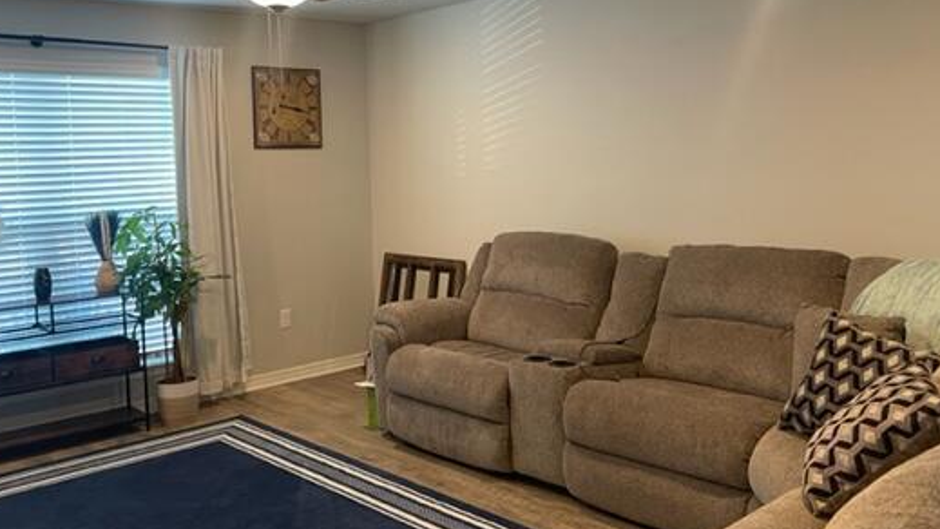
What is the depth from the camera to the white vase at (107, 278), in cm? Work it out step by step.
Edges: (107, 260), (107, 295)
True size across the line of sight: about 19.4 cm
Apparent size = 295 - 260 = 35 px
Focal length: about 870 px
Distance from the camera = focal length * true size / apparent size = 870 * 19.4 / 35 = 482.2 cm
